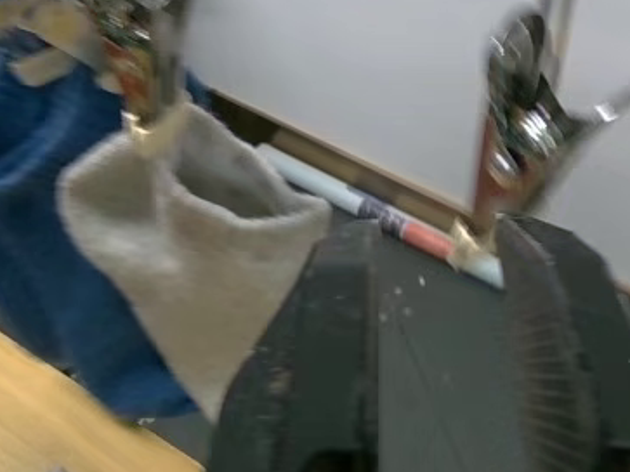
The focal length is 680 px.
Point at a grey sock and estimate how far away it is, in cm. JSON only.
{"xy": [202, 236], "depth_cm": 22.8}
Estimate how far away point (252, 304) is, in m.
0.25
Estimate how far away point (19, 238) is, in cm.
24.9
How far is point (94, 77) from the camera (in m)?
0.23
